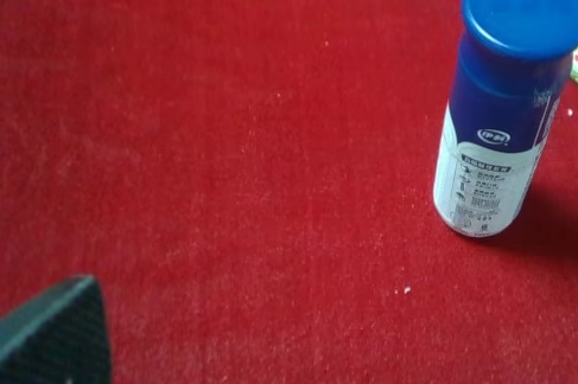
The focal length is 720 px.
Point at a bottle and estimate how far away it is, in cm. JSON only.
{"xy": [526, 6], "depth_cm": 27.0}
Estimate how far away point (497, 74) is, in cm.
27.5
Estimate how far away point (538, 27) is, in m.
0.265
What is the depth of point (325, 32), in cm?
48.9
